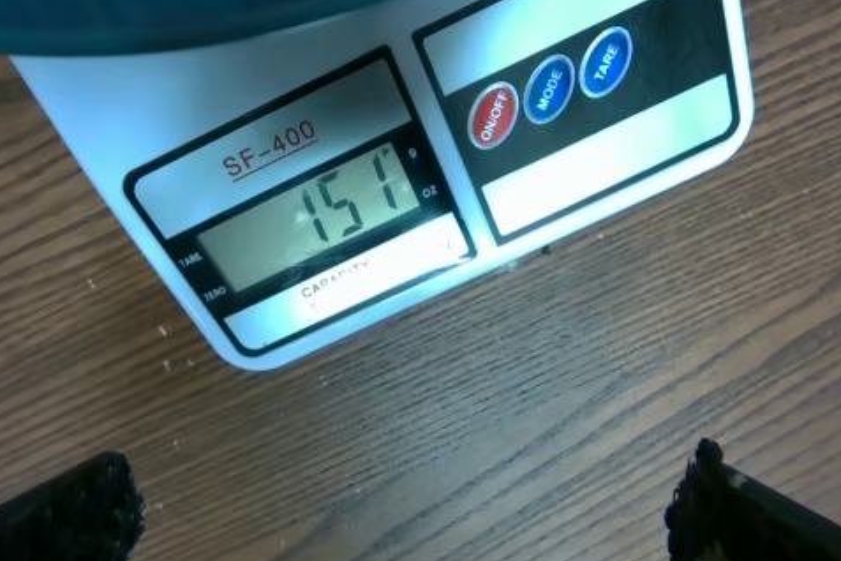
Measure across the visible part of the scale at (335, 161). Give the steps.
Physical size: about 15.5 cm
Edge pixels: (118, 218), (751, 90)
Apparent size = sqrt((751 - 118)^2 + (218 - 90)^2) = 646 px
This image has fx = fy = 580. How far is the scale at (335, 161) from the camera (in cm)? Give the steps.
Distance = focal length * physical size / apparent size = 580 * 15.5 / 646 = 13.9 cm
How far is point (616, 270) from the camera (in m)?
0.171
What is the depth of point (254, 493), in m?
0.185
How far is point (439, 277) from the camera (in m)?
0.150
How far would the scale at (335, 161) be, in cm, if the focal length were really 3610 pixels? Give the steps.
Distance = focal length * physical size / apparent size = 3610 * 15.5 / 646 = 86.6 cm
